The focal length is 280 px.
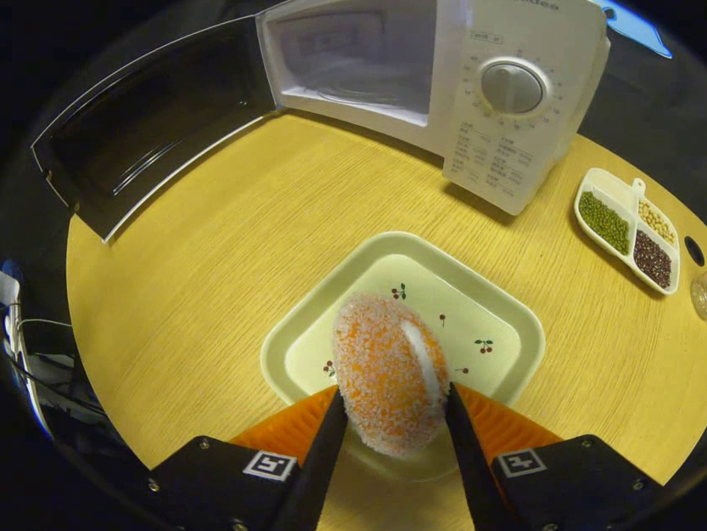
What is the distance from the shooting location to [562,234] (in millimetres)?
193

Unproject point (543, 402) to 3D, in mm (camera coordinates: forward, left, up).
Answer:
(126, -123, -104)

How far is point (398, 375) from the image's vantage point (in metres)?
0.11

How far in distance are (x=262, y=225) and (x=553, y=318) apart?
25.6 cm

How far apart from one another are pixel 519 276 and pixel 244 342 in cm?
21.1

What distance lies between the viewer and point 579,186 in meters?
0.23

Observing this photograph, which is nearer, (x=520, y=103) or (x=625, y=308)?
(x=520, y=103)

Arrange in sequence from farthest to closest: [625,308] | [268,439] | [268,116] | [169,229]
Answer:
[268,116], [169,229], [625,308], [268,439]

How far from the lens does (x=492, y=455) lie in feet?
0.21

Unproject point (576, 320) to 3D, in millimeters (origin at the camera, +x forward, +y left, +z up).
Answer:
(150, -167, -46)

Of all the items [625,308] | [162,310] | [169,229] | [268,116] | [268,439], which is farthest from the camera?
[268,116]

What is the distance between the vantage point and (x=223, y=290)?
206mm

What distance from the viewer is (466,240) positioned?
0.657 feet

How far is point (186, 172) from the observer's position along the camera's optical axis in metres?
0.32

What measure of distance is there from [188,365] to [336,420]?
0.14 meters

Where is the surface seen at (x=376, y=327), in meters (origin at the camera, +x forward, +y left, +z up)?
(0.124, -0.010, -0.033)

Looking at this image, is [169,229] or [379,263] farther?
[169,229]

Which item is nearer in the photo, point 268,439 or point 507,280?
point 268,439

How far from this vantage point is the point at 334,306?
18.9 cm

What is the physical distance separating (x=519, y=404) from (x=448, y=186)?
0.708ft

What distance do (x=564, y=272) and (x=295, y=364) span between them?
0.22m

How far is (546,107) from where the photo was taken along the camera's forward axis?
9.9 centimetres

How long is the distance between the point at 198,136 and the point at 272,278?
0.29 metres
